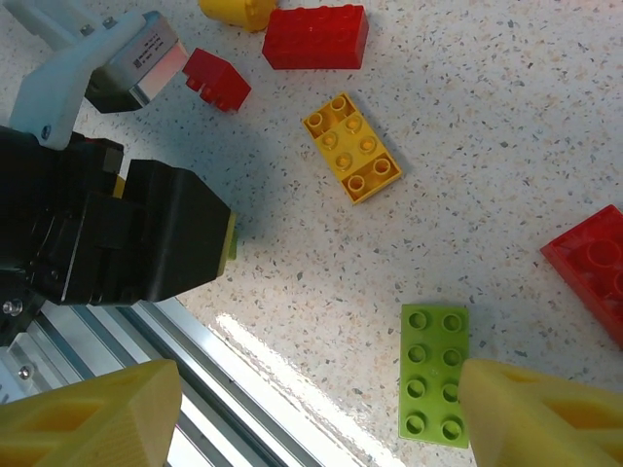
Quick one: depth of the surface at (399,353)?
A) 56 inches B) 8 inches C) 29 inches D) 15 inches
B)
Quick one: depth of the surface at (191,379)?
A) 6 inches B) 4 inches C) 10 inches D) 14 inches
C)
Quick one: depth of the surface at (159,315)?
A) 3 inches B) 10 inches C) 6 inches
B)
Quick one: depth of the surface at (445,62)?
A) 17 inches B) 9 inches
B)
Quick one: depth of the surface at (352,369)?
A) 23 inches B) 12 inches C) 8 inches D) 16 inches
C)
